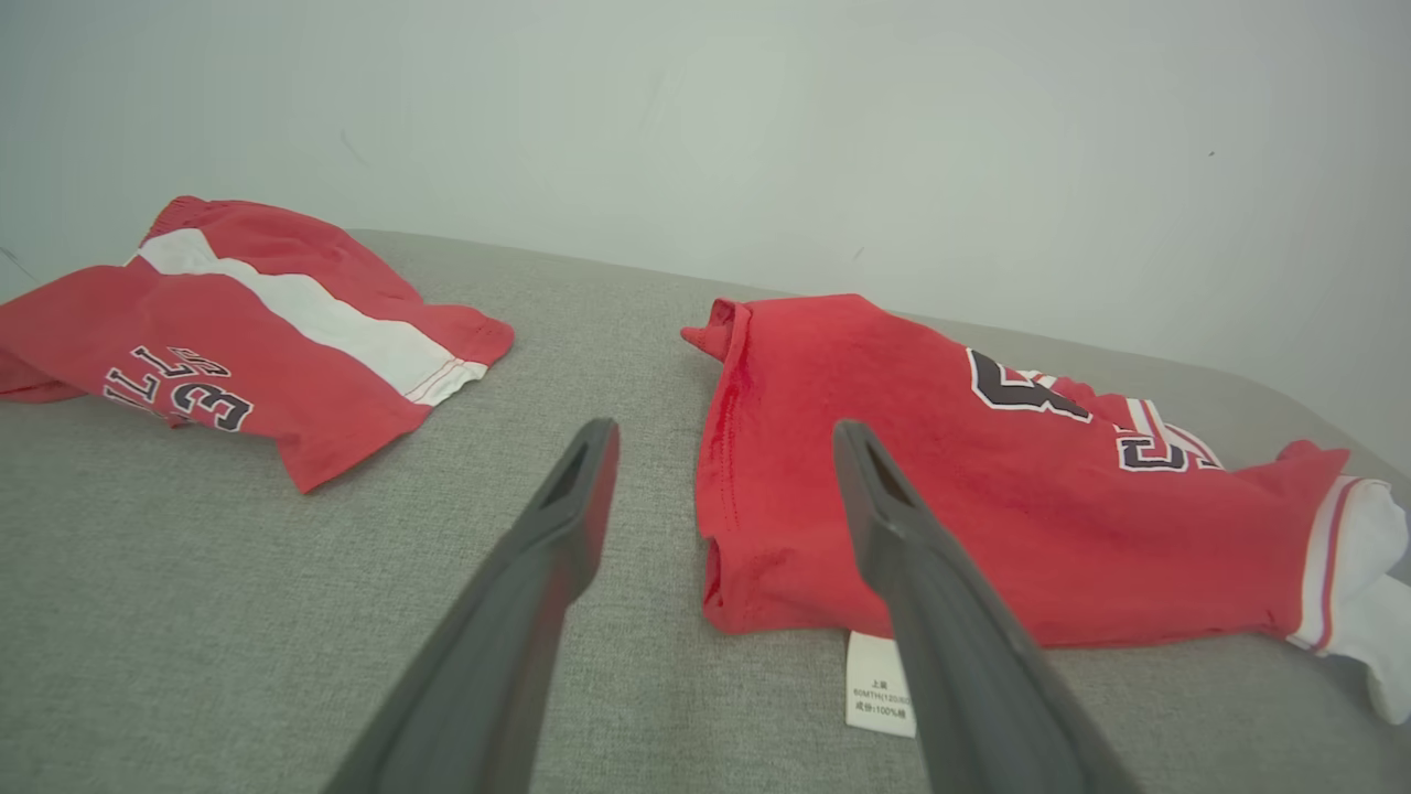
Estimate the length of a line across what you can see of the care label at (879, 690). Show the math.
Real size ≈ 3.2 cm
Edge pixels: (879, 731), (881, 638)
Size in pixels = √((881 - 879)² + (731 - 638)²) = 93 px
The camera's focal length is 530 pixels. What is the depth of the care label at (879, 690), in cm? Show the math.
Distance from the camera = focal length × real size / size in pixels = 530 × 3.2 / 93 = 18.2 cm
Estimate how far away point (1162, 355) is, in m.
0.753
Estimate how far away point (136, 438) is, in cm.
21.5
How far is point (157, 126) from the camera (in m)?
0.532
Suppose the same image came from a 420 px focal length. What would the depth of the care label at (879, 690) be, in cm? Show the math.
Distance from the camera = focal length × real size / size in pixels = 420 × 3.2 / 93 = 14.5 cm
